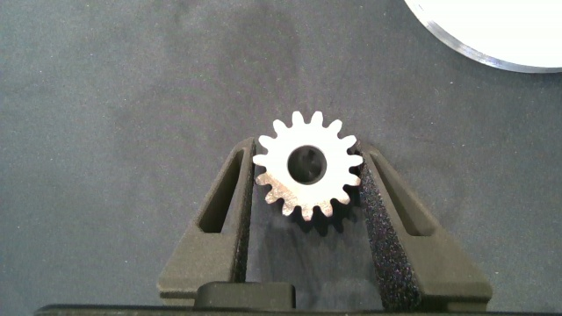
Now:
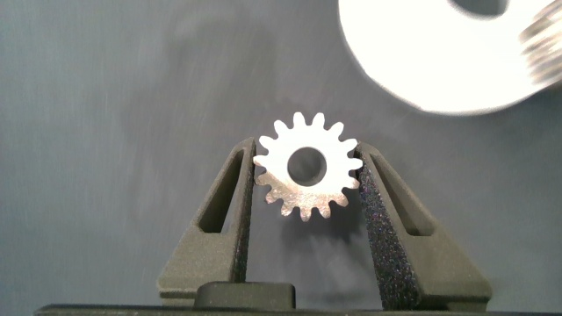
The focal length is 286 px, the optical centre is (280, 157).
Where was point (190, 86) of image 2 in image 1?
[189, 36]
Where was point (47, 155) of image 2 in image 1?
[18, 114]
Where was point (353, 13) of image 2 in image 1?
out of view
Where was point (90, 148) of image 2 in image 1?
[69, 107]
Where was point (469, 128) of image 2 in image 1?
[527, 96]
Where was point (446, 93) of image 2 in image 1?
[502, 49]
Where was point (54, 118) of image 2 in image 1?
[28, 70]
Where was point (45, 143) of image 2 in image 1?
[15, 99]
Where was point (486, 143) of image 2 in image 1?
[550, 114]
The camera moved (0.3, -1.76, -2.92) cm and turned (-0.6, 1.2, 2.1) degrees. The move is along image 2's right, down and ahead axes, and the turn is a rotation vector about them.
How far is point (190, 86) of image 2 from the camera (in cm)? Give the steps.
In image 1: (189, 36)
Lens distortion: small
Without the rotation = (189, 36) rotated by (0.6, -1.2, -2.1) degrees = (177, 35)
Parallax in y = 35 - 86 = -51 px
Pixels from centre = 35 - 157 = -122 px
Depth = (focal length * move down - pixels from centre * move ahead) / parallax = (286 * (-1.76) - (-122) * (-2.92)) / (-51) = (-503.36 - 356.24) / (-51) = -859.6 / (-51) = 16.9 cm
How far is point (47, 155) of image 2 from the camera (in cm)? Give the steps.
In image 1: (18, 114)
Lens distortion: small
Without the rotation = (18, 114) rotated by (0.6, -1.2, -2.1) degrees = (5, 120)
Parallax in x = 5 - 47 = -42 px
Pixels from centre = 5 - 280 = -275 px
Depth = (focal length * move right - pixels from centre * move ahead) / parallax = (286 * 0.3 - (-275) * (-2.92)) / (-42) = (85.8 - 803) / (-42) = -717.2 / (-42) = 17.1 cm
